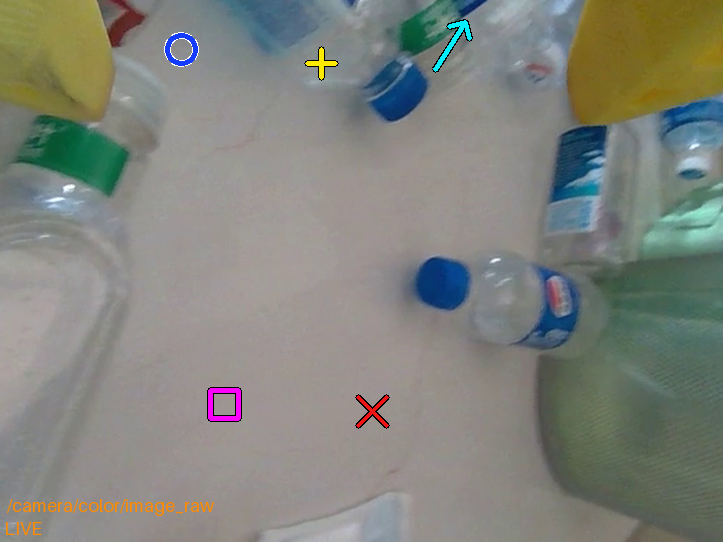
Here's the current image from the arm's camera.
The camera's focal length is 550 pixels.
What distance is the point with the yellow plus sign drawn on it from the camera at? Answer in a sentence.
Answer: From where the picture was taken, the point with the yellow plus sign drawn on it is about 26.5 cm away.
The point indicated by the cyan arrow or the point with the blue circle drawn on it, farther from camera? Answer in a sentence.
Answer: Of the two, the point indicated by the cyan arrow and the point with the blue circle drawn on it, the farther is the point indicated by the cyan arrow.
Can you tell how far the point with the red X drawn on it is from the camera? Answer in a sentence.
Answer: The point with the red X drawn on it appears at a camera distance of 31.9 cm.
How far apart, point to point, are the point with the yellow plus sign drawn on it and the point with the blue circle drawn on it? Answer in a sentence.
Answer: The estimated distance from the point with the blue circle drawn on it to the point with the yellow plus sign drawn on it is 6.5 cm.
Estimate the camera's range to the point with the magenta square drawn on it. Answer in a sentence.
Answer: The estimated depth of the point with the magenta square drawn on it from the camera is 25.7 cm.
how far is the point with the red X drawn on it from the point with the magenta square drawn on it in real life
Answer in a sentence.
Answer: Straight-line distance, the point with the magenta square drawn on it to the point with the red X drawn on it: 9.7 cm.
